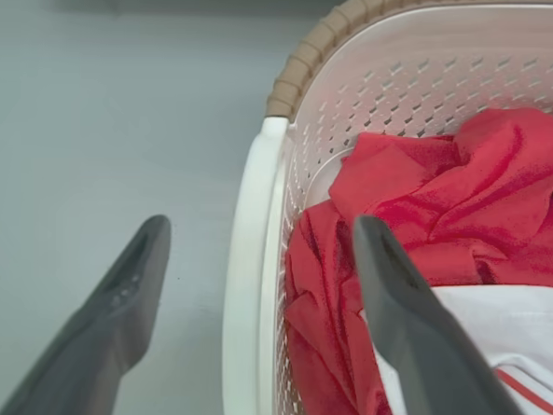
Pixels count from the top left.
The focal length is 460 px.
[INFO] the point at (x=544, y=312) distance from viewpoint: 0.195 m
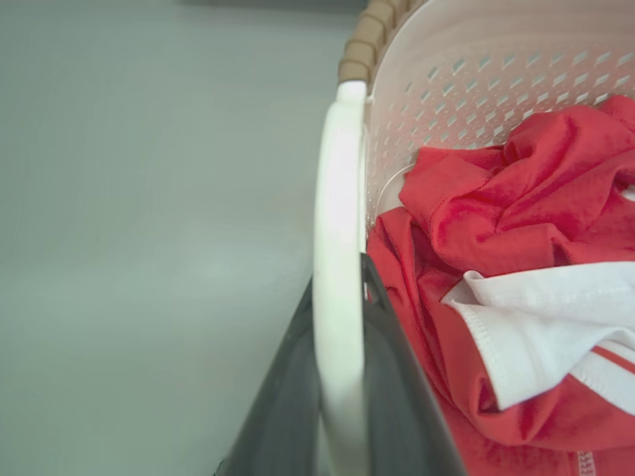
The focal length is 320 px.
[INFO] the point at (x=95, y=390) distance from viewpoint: 0.332 m
